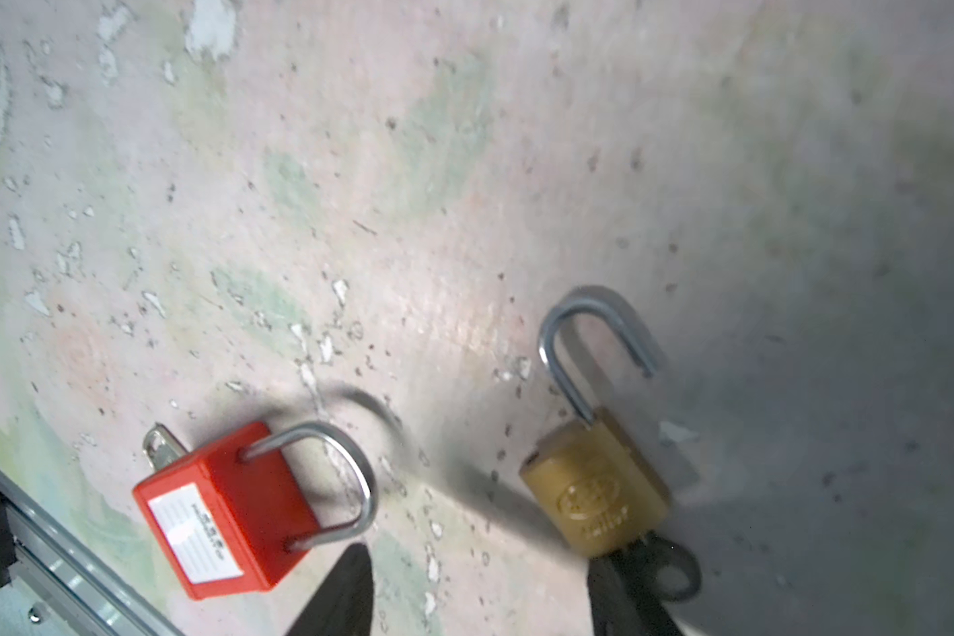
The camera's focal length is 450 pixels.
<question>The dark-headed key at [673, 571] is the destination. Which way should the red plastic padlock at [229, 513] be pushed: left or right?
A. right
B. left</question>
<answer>A</answer>
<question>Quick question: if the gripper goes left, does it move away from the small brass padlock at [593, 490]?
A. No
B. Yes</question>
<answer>B</answer>
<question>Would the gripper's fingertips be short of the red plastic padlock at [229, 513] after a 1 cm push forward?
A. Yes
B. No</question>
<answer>A</answer>
